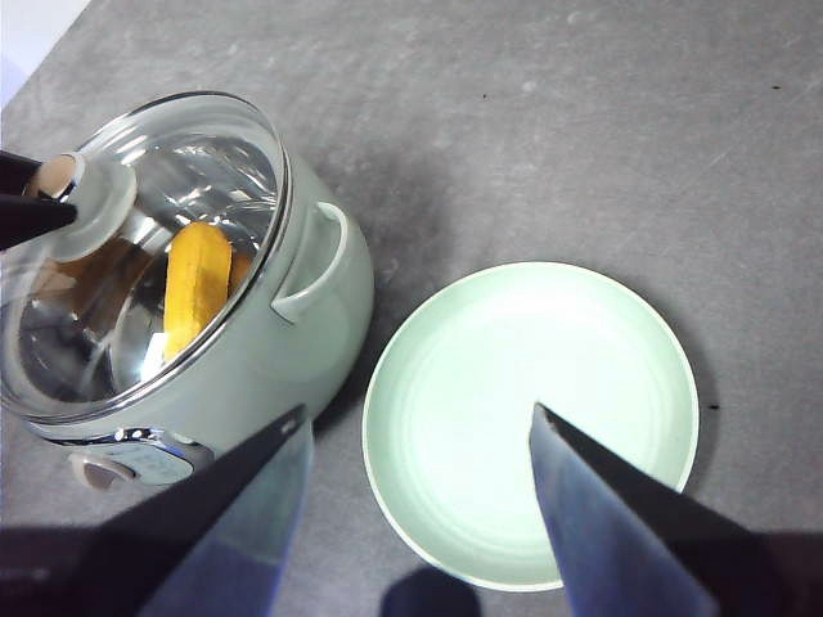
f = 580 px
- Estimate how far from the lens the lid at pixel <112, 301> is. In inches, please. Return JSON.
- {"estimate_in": 17.5}
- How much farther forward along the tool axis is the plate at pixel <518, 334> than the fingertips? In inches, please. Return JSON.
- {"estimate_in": 9.5}
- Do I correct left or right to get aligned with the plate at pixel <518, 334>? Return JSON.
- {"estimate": "right"}
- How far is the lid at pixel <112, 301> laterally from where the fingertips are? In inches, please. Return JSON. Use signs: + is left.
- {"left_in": 9.3}
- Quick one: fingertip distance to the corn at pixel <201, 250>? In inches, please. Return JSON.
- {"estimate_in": 13.7}
